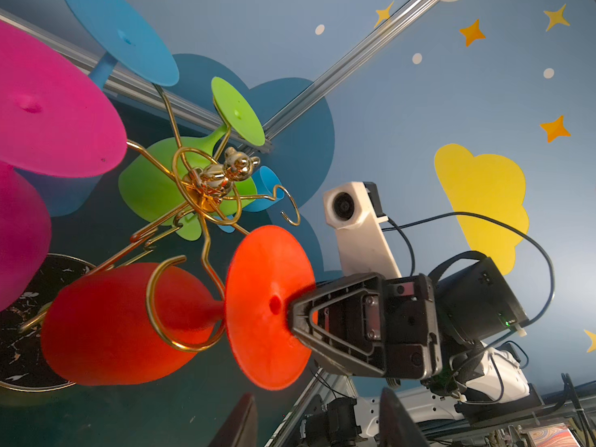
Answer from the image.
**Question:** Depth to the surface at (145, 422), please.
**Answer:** Its depth is about 36.8 centimetres.

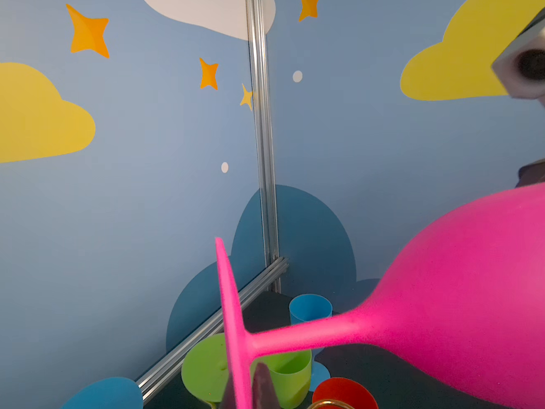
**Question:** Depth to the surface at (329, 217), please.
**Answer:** Its depth is about 78.6 centimetres.

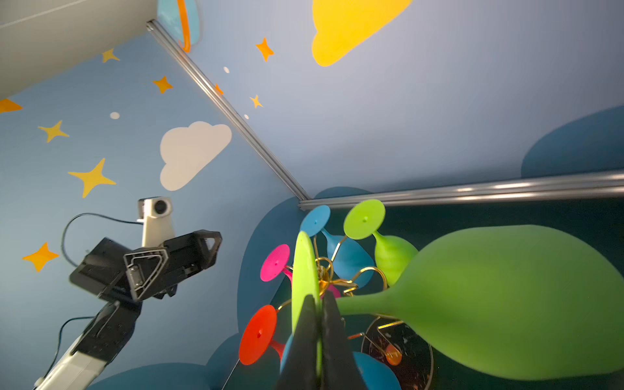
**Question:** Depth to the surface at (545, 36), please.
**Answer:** Its depth is about 33.6 centimetres.

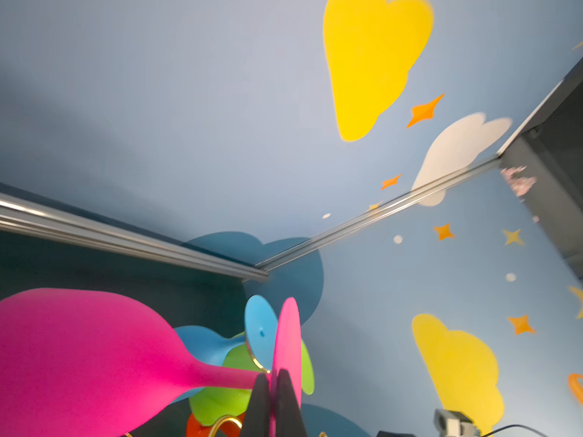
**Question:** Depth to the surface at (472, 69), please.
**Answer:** Its depth is about 43.9 centimetres.

